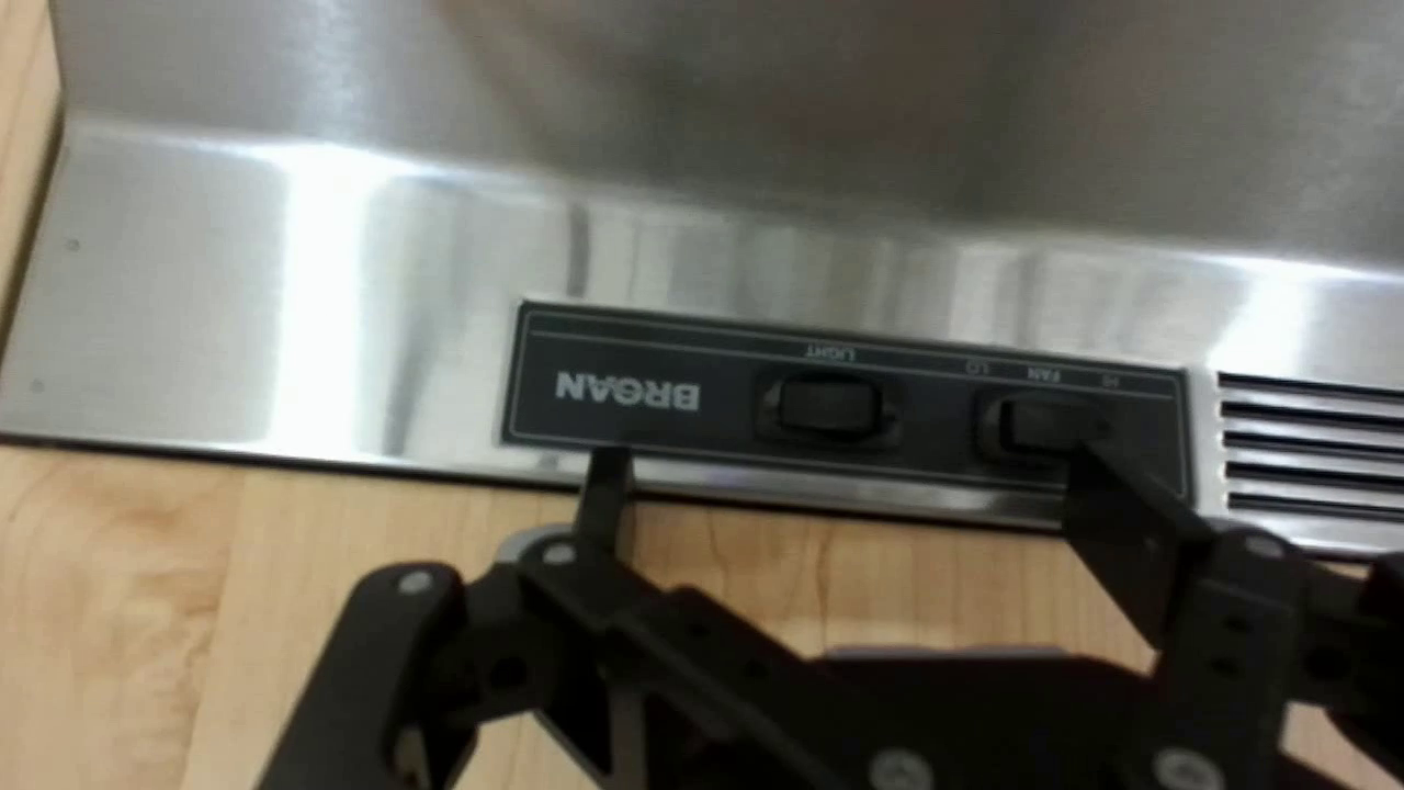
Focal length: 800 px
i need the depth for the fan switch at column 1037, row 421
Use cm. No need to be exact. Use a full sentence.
From the lens, the fan switch at column 1037, row 421 is about 17 cm away.

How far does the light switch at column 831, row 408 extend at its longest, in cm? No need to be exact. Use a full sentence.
Judging from the image, the light switch at column 831, row 408 is about 2 cm long.

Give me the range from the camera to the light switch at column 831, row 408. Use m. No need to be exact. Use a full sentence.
The light switch at column 831, row 408 lies at roughly 0.17 m from the camera.

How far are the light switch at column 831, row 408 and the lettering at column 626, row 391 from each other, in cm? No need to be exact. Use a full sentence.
distance from the light switch at column 831, row 408 to the lettering at column 626, row 391 is roughly 4 cm

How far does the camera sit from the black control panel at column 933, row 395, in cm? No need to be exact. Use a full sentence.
The estimated depth of the black control panel at column 933, row 395 from the camera is 17 cm.

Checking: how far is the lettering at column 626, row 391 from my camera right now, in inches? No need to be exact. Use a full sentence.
From the lens, the lettering at column 626, row 391 is about 7 in away.

